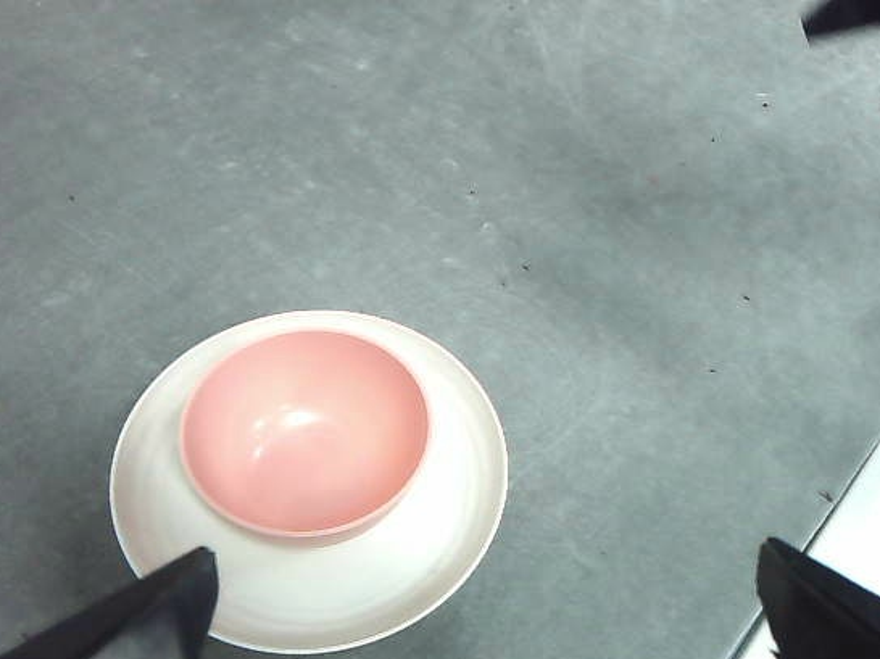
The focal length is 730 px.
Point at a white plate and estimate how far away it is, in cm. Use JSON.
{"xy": [294, 595], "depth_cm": 36.1}
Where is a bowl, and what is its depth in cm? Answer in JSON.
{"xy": [305, 427], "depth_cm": 41.5}
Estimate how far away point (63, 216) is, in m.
0.483
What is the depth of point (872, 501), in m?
0.451
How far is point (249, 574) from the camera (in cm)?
36.5
